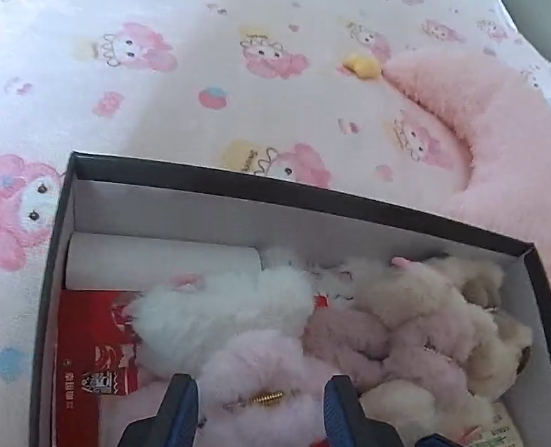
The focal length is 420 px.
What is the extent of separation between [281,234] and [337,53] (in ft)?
1.189

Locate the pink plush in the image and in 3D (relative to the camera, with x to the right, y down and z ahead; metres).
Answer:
(260, 382), at (-0.005, 0.054, 0.138)

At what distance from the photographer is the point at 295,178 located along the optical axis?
0.347 metres

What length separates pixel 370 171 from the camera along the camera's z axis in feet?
1.276

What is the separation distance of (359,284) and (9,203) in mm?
226

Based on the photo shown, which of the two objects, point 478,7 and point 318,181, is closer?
point 318,181

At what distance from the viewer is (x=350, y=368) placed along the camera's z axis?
18.9 cm

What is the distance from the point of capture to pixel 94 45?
0.349 metres

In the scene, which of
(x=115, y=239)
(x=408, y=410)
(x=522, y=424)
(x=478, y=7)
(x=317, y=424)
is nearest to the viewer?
(x=317, y=424)

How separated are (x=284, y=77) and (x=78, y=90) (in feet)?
0.680

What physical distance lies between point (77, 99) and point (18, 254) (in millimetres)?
146

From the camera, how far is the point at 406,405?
161mm

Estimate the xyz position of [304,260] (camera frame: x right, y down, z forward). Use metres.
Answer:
(0.016, 0.021, 0.236)

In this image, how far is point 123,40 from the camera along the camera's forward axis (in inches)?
14.53

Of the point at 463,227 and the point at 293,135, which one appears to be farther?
the point at 293,135

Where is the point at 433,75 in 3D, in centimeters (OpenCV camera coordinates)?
(19.7, -19.0, 48.4)

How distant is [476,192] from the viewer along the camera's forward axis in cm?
38.6

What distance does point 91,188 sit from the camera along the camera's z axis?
17.2 centimetres
